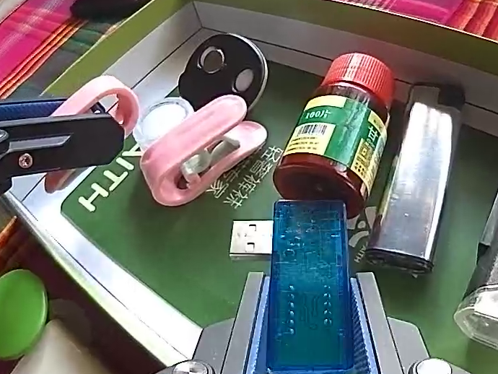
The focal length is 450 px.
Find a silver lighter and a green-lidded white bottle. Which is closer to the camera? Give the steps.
Silver lighter: pixel (417, 182), depth: about 14.6 cm
Green-lidded white bottle: pixel (16, 315), depth: about 11.9 cm
Comparison: 11.9 < 14.6
Closer to the camera: green-lidded white bottle
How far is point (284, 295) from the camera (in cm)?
11.8
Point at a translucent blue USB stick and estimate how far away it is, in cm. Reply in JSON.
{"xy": [312, 305], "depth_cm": 11.6}
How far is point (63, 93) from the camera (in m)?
0.19
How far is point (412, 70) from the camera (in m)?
0.18
